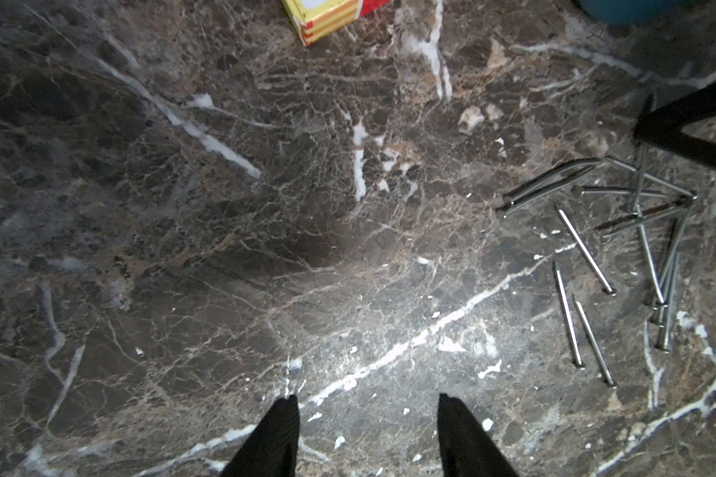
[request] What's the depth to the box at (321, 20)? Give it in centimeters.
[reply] 13.2
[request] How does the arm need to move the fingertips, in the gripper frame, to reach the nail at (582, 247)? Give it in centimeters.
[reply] right by 14.2 / up by 0.2 / forward by 10.9
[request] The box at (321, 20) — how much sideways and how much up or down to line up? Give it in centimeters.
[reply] left by 2.2 / up by 11.6
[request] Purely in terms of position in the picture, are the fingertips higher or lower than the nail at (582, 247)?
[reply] lower
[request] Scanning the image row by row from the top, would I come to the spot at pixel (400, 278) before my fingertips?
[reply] yes
